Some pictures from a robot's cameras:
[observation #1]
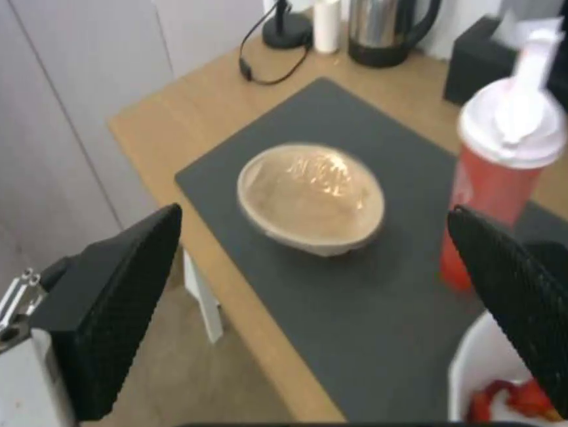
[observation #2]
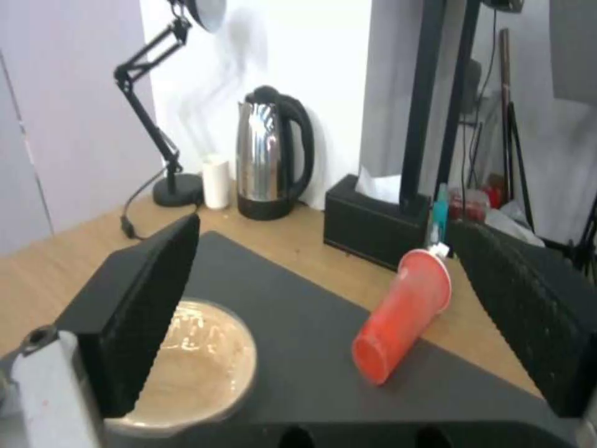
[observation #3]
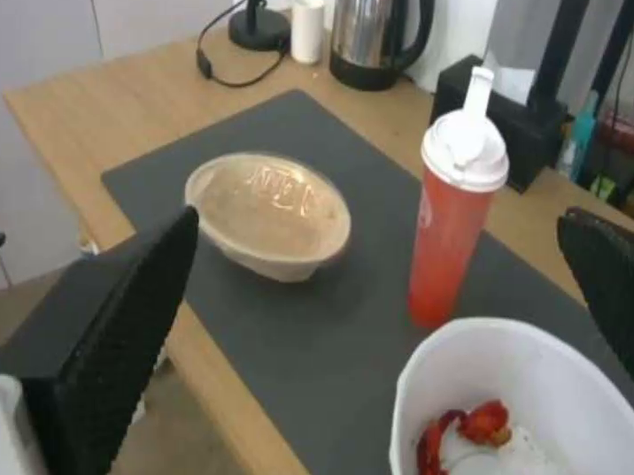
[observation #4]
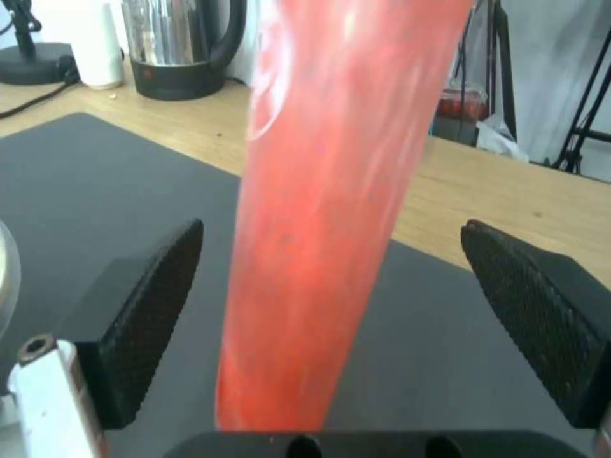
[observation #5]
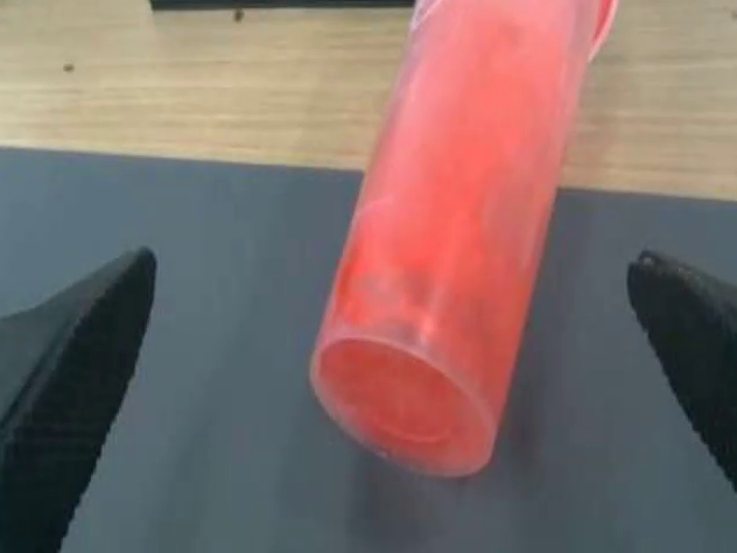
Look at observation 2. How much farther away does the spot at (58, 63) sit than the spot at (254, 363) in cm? roughly 57.7 centimetres
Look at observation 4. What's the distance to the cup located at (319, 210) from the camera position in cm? roughly 10.4 centimetres
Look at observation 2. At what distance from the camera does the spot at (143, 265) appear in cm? roughly 8.8 centimetres
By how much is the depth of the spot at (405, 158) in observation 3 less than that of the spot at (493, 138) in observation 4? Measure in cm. 82.5 centimetres
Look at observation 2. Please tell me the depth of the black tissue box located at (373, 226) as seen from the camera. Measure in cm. roughly 61.4 centimetres
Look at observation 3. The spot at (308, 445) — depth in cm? roughly 43.1 centimetres
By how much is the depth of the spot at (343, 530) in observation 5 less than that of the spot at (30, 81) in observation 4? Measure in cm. 34.2 centimetres
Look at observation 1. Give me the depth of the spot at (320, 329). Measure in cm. roughly 40.8 centimetres
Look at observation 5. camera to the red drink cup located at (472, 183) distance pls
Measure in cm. roughly 16.6 centimetres
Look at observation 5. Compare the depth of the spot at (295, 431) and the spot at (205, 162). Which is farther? the spot at (205, 162)
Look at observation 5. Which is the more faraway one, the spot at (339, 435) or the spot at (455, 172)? the spot at (339, 435)
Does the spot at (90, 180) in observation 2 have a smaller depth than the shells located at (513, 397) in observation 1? no
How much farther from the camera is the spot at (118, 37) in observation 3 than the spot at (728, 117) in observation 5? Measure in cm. 104.7 centimetres
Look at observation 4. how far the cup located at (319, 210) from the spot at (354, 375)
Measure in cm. roughly 11.9 centimetres
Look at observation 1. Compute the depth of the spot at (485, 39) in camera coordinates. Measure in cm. roughly 59.7 centimetres
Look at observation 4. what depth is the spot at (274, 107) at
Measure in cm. roughly 10.1 centimetres
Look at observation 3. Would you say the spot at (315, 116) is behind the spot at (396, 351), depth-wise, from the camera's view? yes
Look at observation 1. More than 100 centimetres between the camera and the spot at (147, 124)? no
